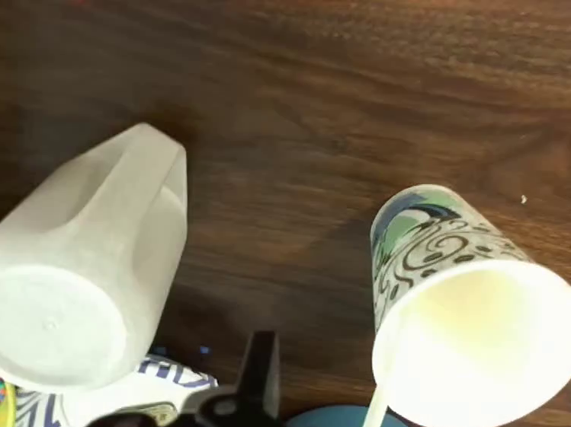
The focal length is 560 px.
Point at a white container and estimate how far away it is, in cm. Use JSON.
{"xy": [63, 280], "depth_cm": 21.3}
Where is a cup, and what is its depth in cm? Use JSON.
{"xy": [479, 317], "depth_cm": 24.8}
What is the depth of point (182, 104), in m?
0.29
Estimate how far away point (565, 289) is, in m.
0.21
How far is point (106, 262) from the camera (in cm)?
21.4
